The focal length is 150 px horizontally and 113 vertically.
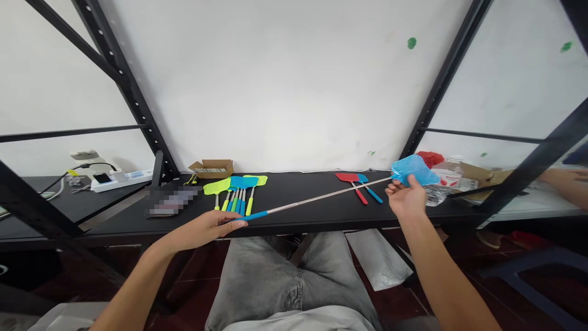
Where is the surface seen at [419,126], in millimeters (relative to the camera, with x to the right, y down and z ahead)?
(573, -244, 682)

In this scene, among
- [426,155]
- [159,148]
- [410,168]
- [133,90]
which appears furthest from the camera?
[426,155]

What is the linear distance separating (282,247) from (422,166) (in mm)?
850

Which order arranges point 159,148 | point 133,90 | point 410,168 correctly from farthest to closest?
1. point 159,148
2. point 133,90
3. point 410,168

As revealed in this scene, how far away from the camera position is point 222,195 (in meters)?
0.519

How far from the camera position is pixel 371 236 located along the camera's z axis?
1.044 m

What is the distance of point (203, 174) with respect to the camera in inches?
25.25

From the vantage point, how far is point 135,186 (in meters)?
0.557

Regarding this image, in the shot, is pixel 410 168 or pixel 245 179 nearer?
pixel 410 168

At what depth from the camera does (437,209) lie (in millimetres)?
574

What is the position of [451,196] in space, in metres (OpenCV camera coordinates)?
(0.604, 0.159, 0.573)

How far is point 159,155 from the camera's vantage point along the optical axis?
2.036 feet

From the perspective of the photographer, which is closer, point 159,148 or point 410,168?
point 410,168

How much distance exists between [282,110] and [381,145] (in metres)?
0.540

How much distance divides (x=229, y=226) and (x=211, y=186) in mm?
366

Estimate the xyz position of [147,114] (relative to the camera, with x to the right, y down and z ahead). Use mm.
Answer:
(-568, -257, 555)

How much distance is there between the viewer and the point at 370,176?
31.85 inches

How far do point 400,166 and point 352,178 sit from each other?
32.5 cm

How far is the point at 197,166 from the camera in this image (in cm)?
69.6

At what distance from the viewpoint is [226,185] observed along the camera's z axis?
0.576m

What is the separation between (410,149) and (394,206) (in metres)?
0.579

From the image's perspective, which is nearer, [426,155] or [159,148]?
[159,148]

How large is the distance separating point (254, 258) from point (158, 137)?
2.332 feet
